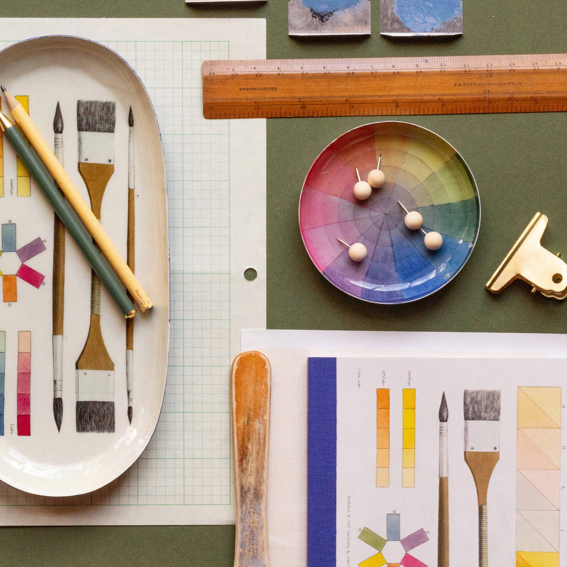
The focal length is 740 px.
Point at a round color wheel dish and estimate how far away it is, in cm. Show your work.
Position in the image: (382, 212)
Opposite edges: (347, 292), (432, 132)
Apparent span = sqrt((432 - 347)**2 + (292 - 132)**2) = 181 px
Real span ~ 10.4 cm
Distance from the camera = focal length * real span / apparent span = 740 * 10.4 / 181 = 42.5 cm
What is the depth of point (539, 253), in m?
0.425
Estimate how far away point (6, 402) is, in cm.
42.2
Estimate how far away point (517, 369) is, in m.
0.424
